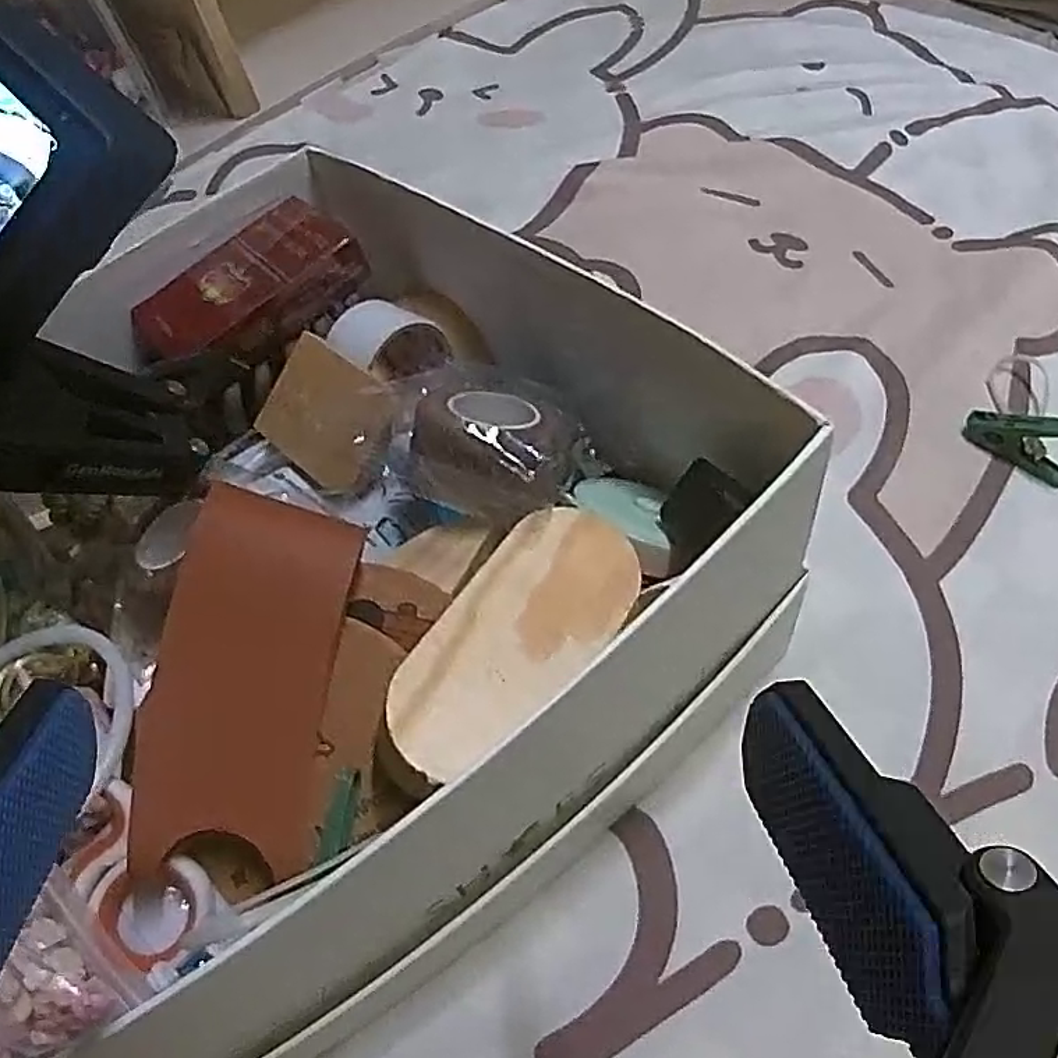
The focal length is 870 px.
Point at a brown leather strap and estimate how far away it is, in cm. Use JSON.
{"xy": [241, 686], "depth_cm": 20.7}
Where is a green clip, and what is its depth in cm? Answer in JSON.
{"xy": [1008, 434], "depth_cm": 30.1}
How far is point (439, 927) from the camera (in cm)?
20.9
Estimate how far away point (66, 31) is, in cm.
60.5
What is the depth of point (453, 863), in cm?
18.7
